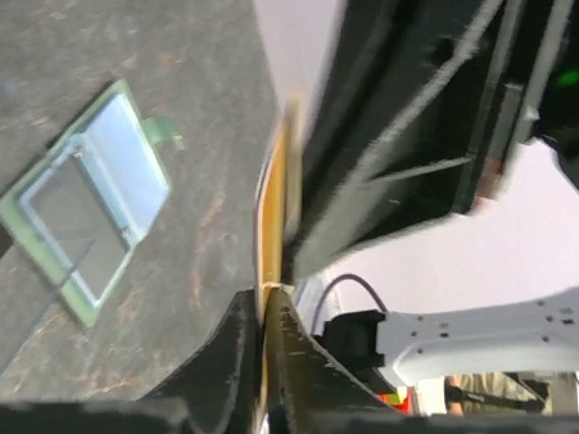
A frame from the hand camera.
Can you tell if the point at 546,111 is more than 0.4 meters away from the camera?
no

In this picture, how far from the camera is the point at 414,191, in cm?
The camera is 20.5 centimeters from the point at 414,191.

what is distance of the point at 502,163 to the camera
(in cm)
20.3 centimeters or so.

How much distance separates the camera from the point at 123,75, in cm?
About 43.2 centimeters.

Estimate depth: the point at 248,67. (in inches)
About 26.4 inches from the camera.

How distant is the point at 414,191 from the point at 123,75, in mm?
My estimate is 304 millimeters.

